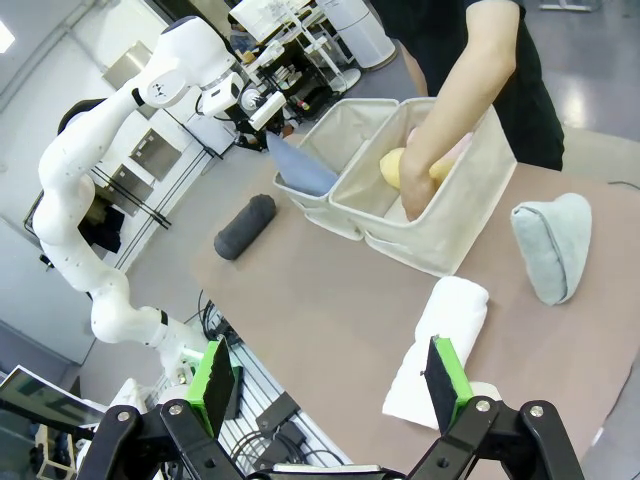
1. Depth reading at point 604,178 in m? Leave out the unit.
1.28
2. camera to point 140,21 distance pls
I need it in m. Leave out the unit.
3.24
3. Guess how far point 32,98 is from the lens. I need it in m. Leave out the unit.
2.86
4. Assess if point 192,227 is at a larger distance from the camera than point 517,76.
yes
